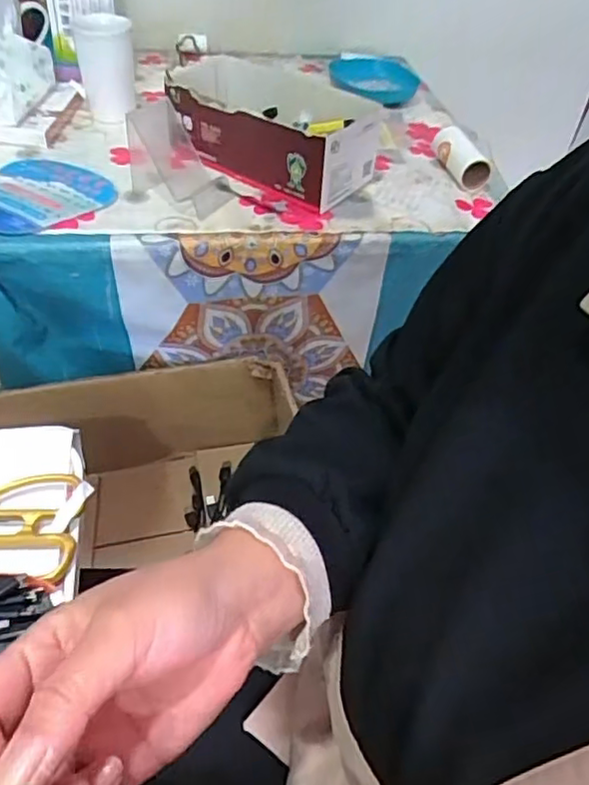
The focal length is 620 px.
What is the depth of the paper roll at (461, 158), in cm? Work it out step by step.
Edges: (439, 131), (484, 185)
True size ≈ 9.6 cm
Size in the image = √((484 − 439)² + (185 − 131)²) = 70 px
Distance from the camera = focal length × true size / size in the image = 620 × 9.6 / 70 = 85.0 cm
